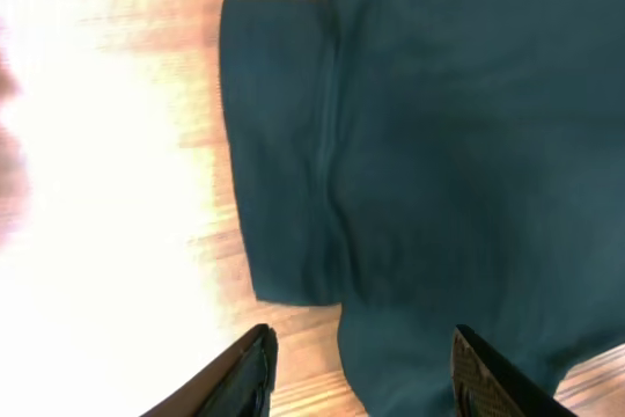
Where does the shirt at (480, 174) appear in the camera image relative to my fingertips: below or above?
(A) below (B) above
B
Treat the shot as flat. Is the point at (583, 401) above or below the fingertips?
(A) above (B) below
B
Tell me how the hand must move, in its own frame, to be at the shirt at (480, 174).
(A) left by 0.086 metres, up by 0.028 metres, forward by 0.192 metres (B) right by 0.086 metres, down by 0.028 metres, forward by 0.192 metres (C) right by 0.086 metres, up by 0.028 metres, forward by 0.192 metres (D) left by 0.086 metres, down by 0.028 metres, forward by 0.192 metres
B
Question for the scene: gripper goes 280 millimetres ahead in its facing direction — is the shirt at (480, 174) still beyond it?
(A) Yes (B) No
B
